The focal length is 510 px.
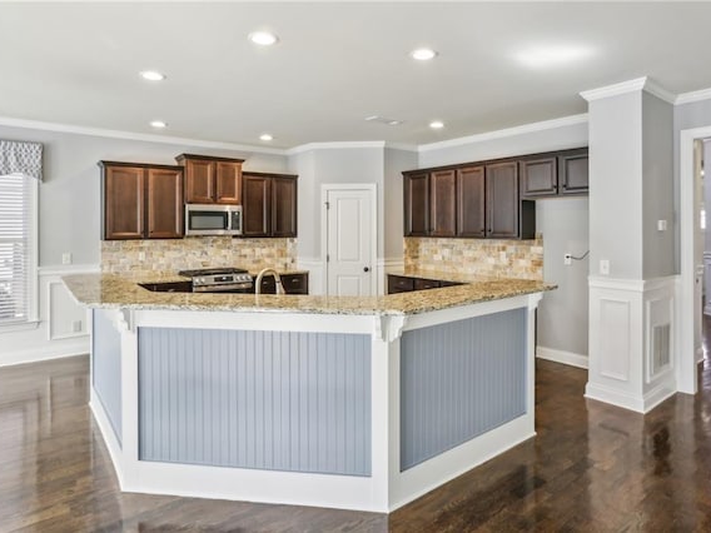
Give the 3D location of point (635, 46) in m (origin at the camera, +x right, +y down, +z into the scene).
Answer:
(1.71, -1.34, 3.14)

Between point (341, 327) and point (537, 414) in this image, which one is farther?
point (537, 414)

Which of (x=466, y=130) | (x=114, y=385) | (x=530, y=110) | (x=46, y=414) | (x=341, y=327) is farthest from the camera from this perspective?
(x=466, y=130)

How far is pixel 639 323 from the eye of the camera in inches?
154

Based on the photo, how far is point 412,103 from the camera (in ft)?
14.6

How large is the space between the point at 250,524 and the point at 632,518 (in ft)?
5.96

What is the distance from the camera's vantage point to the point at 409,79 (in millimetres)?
3777

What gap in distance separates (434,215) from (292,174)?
79.0 inches

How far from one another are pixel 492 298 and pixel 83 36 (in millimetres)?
2794

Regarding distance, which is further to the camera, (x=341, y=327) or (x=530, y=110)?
(x=530, y=110)

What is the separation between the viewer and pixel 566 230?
5.16 m

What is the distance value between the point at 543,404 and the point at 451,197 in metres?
2.68

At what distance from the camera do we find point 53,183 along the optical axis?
209 inches

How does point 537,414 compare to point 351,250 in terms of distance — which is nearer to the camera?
point 537,414

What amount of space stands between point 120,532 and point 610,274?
12.3 feet

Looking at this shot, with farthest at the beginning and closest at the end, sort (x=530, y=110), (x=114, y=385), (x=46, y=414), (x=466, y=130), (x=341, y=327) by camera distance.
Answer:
(x=466, y=130)
(x=530, y=110)
(x=46, y=414)
(x=114, y=385)
(x=341, y=327)

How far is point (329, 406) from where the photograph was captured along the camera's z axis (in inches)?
101

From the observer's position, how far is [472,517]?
8.07 feet

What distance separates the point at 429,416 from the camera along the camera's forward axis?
2.75 m

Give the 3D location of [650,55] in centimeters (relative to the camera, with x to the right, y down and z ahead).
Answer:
(188, -135, 329)

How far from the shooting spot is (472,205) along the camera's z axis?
5659mm

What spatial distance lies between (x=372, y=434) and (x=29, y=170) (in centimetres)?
462

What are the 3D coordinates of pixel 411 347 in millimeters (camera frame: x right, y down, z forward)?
(287, 417, 2629)
